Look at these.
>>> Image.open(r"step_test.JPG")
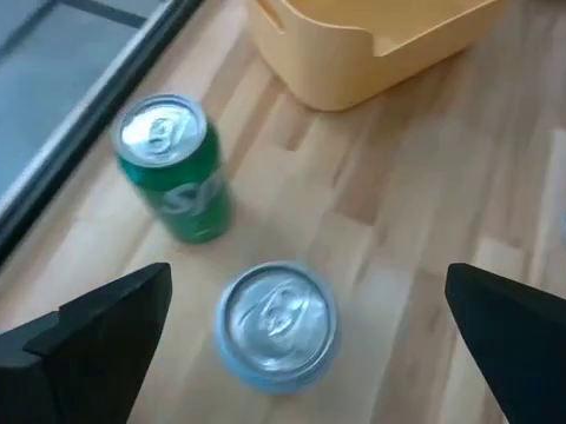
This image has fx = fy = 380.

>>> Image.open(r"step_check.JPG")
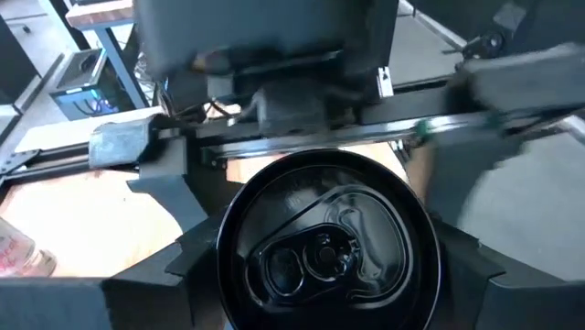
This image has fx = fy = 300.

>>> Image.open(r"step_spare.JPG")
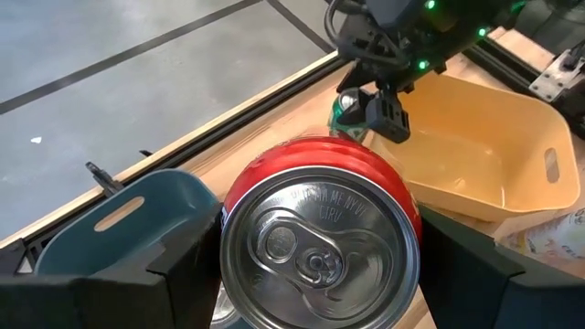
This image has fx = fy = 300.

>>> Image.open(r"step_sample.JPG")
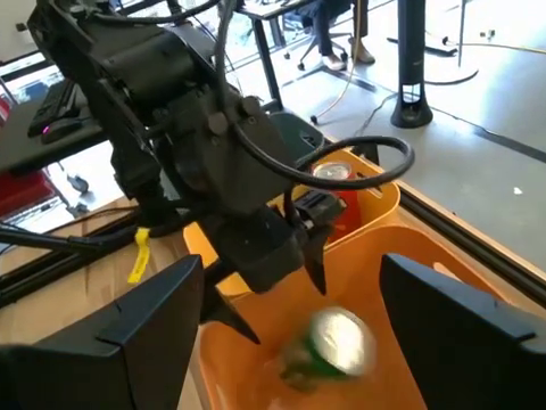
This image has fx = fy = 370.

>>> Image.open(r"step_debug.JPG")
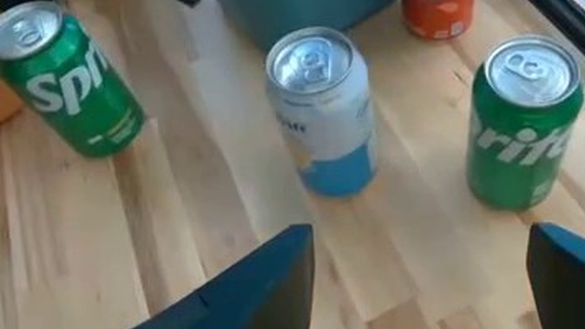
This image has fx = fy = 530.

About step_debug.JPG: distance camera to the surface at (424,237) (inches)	15.0
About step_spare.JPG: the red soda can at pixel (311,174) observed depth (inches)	2.9
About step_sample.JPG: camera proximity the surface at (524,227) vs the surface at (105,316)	surface at (105,316)
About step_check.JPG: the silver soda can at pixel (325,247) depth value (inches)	3.0
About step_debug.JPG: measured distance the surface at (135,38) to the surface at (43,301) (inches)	10.5
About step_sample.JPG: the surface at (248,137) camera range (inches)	9.1
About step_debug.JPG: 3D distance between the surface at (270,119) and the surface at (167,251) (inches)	5.4
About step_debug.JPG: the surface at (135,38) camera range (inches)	22.1
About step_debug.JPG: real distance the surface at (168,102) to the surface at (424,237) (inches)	10.4
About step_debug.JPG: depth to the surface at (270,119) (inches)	18.5
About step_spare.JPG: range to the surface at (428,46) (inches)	11.6
